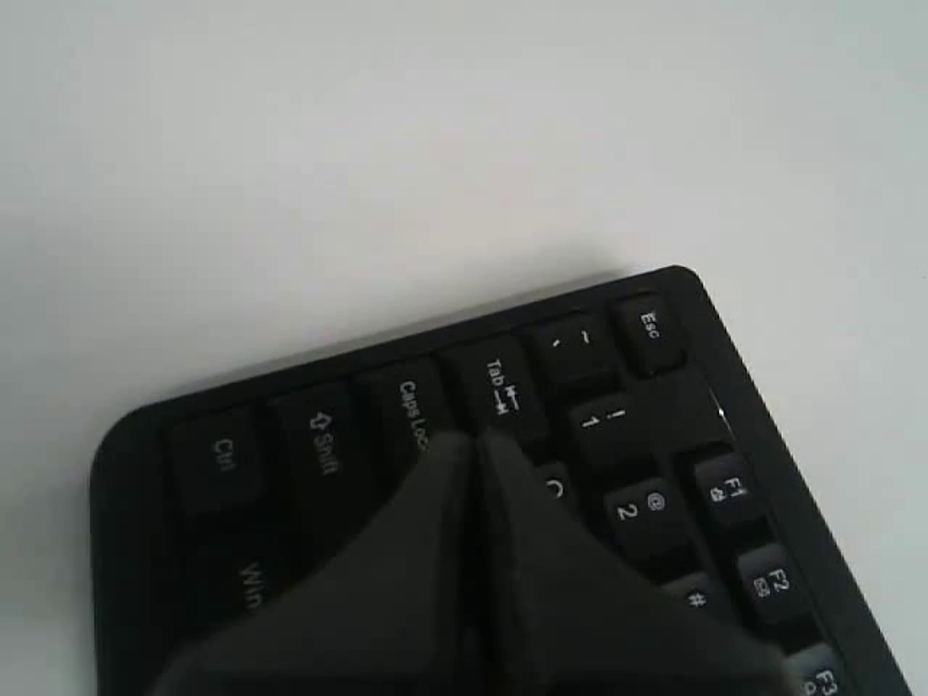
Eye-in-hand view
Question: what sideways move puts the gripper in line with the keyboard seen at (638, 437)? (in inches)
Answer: 1.4in right

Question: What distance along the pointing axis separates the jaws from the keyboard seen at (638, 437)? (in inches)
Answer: 1.2in

